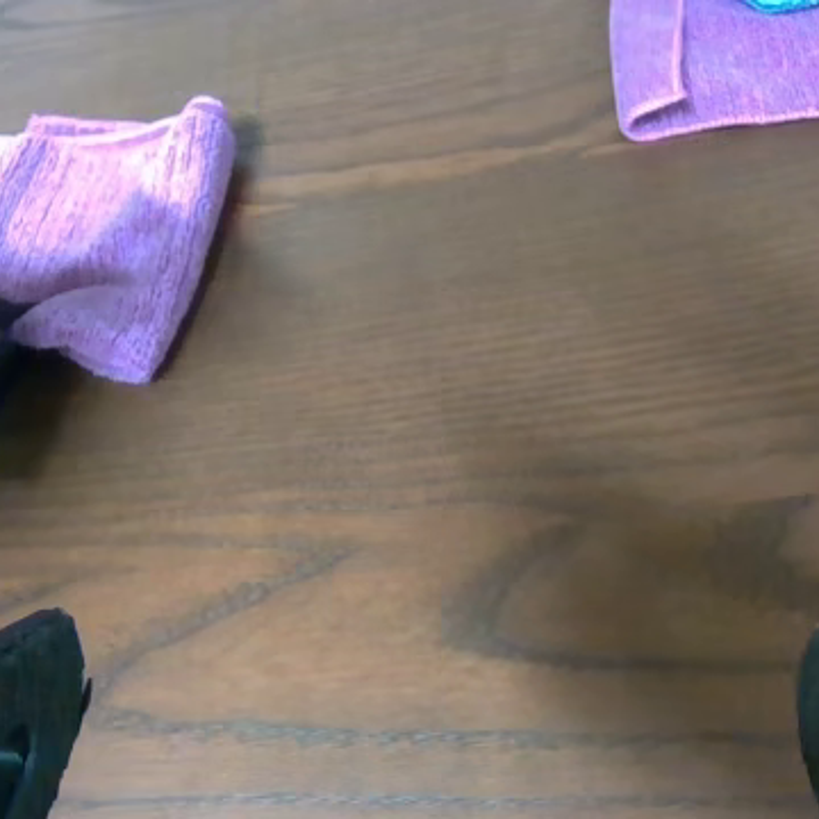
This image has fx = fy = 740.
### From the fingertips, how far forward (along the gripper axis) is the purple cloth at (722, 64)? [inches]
Approximately 12.4 in

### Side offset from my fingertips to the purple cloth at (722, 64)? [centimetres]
Right: 13.5 cm

